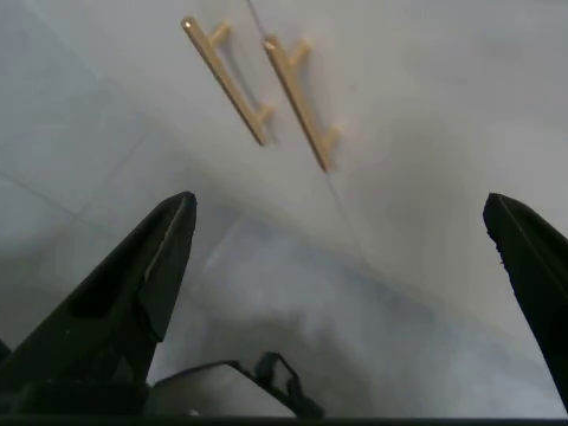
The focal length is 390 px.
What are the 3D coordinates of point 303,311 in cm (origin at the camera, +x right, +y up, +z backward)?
(4.7, -23.1, -90.6)

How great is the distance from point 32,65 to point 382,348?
79.9 centimetres

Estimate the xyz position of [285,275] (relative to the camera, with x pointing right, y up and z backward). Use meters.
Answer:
(0.006, -0.153, -0.958)

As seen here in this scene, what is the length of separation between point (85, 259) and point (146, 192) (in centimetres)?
17.6

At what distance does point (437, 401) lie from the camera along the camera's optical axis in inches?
28.54

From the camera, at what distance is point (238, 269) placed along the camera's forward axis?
3.347 ft

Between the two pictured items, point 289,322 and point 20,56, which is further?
point 289,322

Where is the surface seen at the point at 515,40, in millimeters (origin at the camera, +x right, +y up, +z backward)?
(126, 94, -201)

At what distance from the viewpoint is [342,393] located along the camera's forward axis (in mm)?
802

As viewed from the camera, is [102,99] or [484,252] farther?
[102,99]

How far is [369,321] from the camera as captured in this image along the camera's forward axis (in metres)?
0.835

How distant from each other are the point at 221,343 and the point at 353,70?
2.675 ft

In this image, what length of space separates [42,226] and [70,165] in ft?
0.395

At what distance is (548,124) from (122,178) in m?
0.737

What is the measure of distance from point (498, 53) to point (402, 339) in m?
0.693

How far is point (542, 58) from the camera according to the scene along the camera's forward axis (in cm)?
20.0

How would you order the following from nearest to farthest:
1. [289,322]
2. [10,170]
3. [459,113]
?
[459,113]
[10,170]
[289,322]

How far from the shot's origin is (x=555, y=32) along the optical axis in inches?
7.26

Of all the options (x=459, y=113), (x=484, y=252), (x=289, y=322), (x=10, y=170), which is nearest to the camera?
(x=459, y=113)

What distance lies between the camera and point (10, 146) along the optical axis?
2.070 ft

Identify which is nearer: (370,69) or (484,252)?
(370,69)

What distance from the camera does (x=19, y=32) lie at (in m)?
0.583

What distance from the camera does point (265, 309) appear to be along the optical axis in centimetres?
94.6
